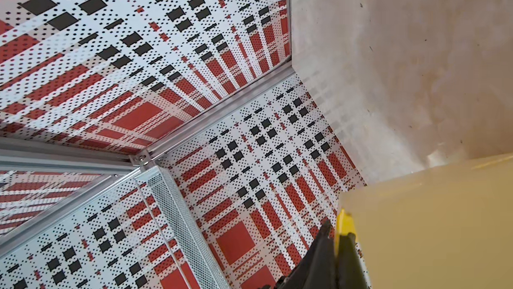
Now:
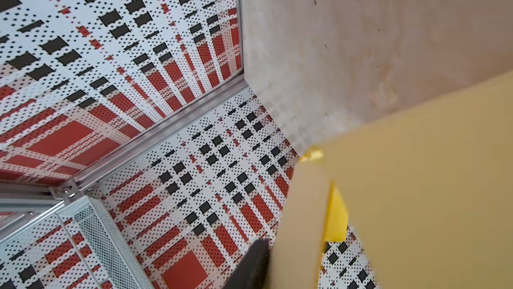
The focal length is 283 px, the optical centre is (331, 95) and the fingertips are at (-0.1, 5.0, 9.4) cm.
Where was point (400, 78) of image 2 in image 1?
[446, 90]
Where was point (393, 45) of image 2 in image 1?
[439, 57]
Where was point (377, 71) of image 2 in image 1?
[421, 79]
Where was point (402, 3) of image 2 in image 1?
[451, 18]
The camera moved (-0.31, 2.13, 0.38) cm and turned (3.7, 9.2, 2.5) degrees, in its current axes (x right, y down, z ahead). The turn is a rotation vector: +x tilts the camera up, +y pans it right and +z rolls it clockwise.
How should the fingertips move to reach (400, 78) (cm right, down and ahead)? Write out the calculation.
In image 1: (446, 90)
Lens distortion: small
Without the rotation = (446, 90) rotated by (-3.7, -9.2, -2.5) degrees = (396, 104)
Shift in y = 104 - 78 = 26 px
Pixels from centre = 104 - 95 = 9 px
Depth = (focal length * move down - pixels from centre * move ahead) / shift = (283 * 2.13 - 9 * 0.38) / 26 = (602.79 - 3.42) / 26 = 599.37 / 26 = 23.1 cm
Right of the camera = (x - centre x) * depth / focal length = (400 - 331) * 23.1 / 283 = 5.6 cm
Down from the camera = (y - centre y) * depth / focal length = (78 - 95) * 23.1 / 283 = -1.4 cm
Offset = (right, down, depth) - fingertips = (5.6, -1.4, 23.1) - (-0.1, 5.0, 9.4) = (5.7, -6.4, 13.7) cm
Between the fingers? no
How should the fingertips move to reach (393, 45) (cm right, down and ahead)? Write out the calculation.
In image 1: (439, 57)
Lens distortion: small
Without the rotation = (439, 57) rotated by (-3.7, -9.2, -2.5) degrees = (388, 73)
Shift in y = 73 - 45 = 28 px
Pixels from centre = 73 - 95 = -22 px
Depth = (focal length * move down - pixels from centre * move ahead) / shift = (283 * 2.13 - (-22) * 0.38) / 28 = (602.79 - (-8.36)) / 28 = 611.15 / 28 = 21.8 cm
Right of the camera ≈ 4.8 cm
Down from the camera ≈ -3.6 cm
Offset = (right, down, depth) - fingertips = (4.8, -3.6, 21.8) - (-0.1, 5.0, 9.4) = (4.9, -8.6, 12.4) cm
Between the fingers? no
